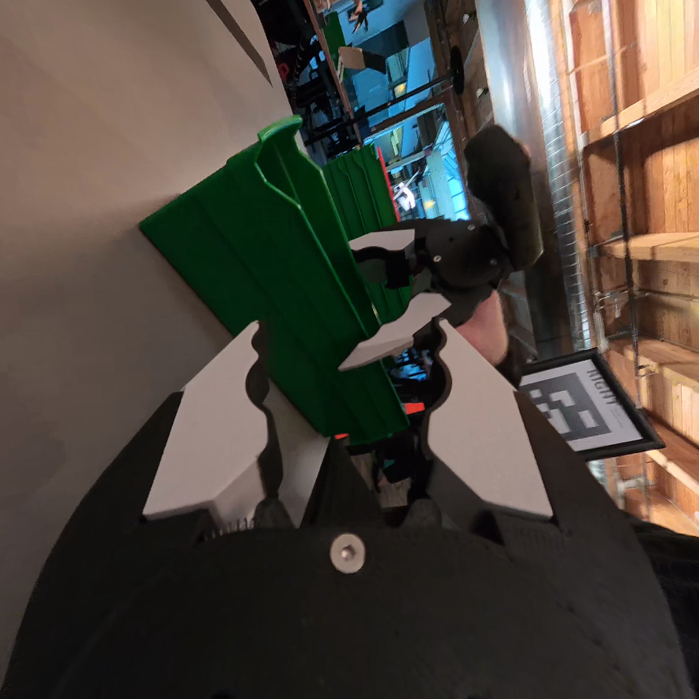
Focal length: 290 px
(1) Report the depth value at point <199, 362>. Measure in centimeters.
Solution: 19.9 centimeters or so.
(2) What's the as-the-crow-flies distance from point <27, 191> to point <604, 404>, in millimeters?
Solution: Best guess: 933 millimeters.
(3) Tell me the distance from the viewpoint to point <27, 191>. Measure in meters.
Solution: It's 0.131 meters away.
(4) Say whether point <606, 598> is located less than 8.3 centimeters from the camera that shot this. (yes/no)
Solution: Yes.
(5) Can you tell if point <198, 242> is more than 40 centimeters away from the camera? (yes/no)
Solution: No.
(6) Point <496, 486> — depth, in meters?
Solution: It's 0.063 meters away.
